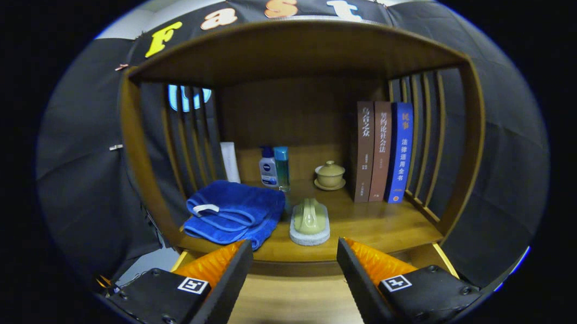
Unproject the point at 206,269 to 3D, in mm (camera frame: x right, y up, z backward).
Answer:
(-53, -76, -82)

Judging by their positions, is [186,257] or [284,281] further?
[284,281]

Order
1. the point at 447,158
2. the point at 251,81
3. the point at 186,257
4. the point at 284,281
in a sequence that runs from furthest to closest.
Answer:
the point at 251,81 → the point at 447,158 → the point at 284,281 → the point at 186,257

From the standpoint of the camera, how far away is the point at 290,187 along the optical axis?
514mm

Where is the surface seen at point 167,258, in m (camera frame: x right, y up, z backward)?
(-0.918, -0.790, -0.882)

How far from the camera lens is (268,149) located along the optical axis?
0.500 m

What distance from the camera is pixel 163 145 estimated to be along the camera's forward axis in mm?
877

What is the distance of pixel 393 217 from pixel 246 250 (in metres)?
0.330

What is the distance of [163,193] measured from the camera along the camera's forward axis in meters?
1.006

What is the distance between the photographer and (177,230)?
0.281 meters

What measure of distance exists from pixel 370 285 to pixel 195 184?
40.7cm

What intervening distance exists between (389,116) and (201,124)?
0.452m

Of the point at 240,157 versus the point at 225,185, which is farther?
the point at 240,157

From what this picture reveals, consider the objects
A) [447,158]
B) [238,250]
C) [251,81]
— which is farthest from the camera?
[251,81]

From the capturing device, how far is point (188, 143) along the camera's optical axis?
0.364m

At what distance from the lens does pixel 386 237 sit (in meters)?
0.262

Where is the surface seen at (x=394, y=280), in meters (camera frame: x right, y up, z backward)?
(0.052, -0.066, -0.055)

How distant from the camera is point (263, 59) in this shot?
28.1 cm

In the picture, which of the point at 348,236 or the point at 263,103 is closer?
the point at 348,236

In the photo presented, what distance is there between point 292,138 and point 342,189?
0.225 metres

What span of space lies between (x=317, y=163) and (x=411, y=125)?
1.017 feet

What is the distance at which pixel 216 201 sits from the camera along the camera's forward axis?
1.111 ft

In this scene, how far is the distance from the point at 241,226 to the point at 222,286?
0.239 metres
